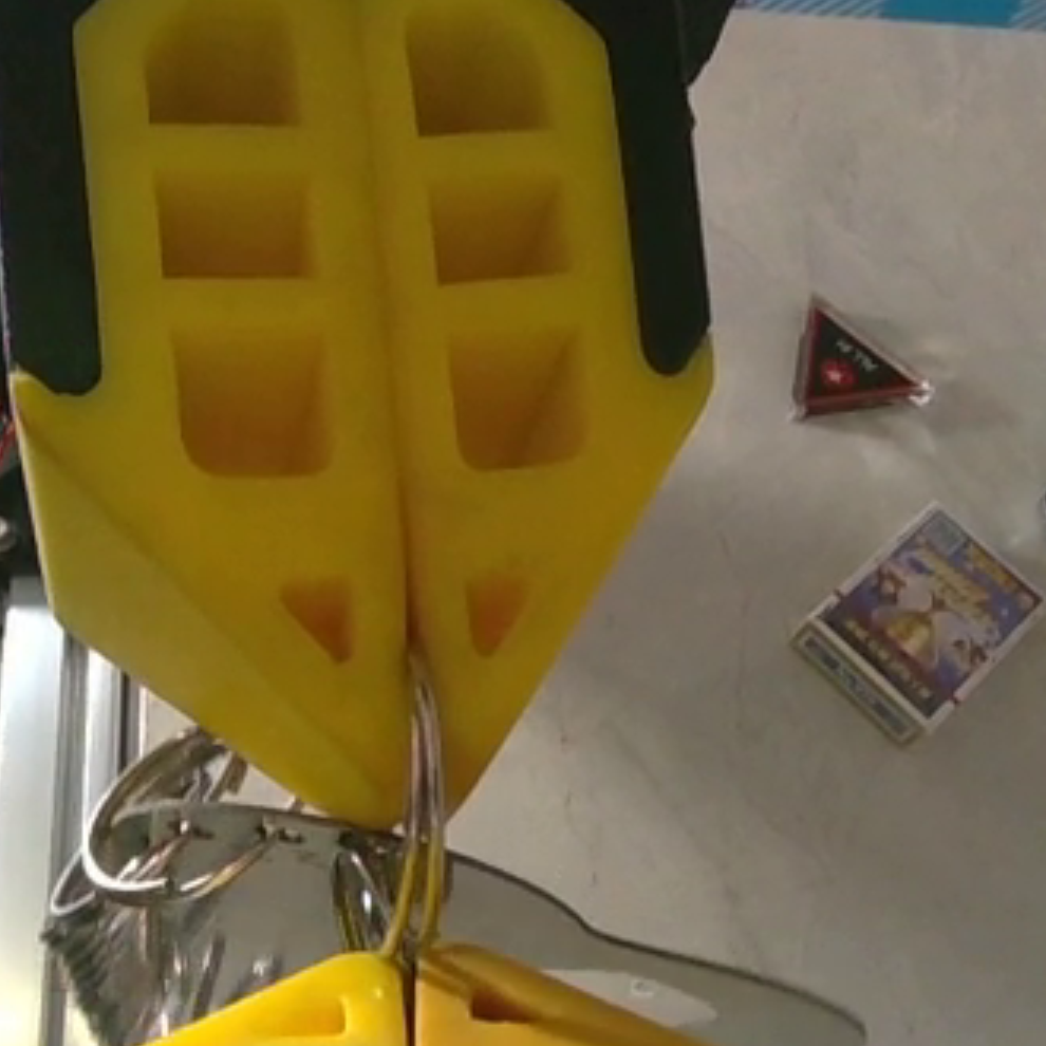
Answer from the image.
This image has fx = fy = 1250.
> camera fixed. does the card move left or right to get centred horizontally?
left
> Direction in the image for moving the card to the red triangle? Answer up or down.
up
> With an aperture of 1.4 in, is the gripper too narrow for the card?
yes
